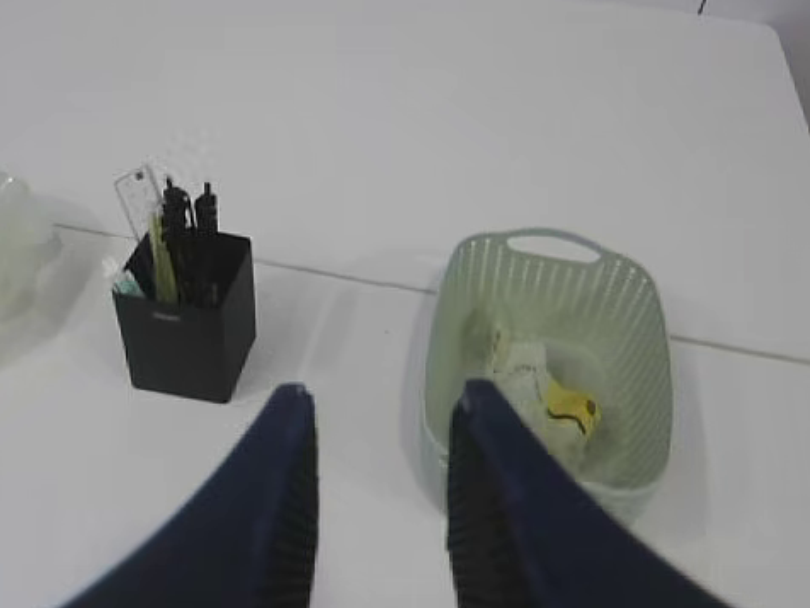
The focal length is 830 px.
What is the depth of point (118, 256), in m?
0.716
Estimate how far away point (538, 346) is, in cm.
63.4
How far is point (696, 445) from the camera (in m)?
0.601
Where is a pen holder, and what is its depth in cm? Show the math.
Pixel: (186, 349)
Endpoints: (118, 318), (254, 318)
Size in pixels = 254 − 118 = 136 px
Physical size ≈ 9.8 cm
Distance = focal length × physical size / size in pixels = 830 × 9.8 / 136 = 59.8 cm
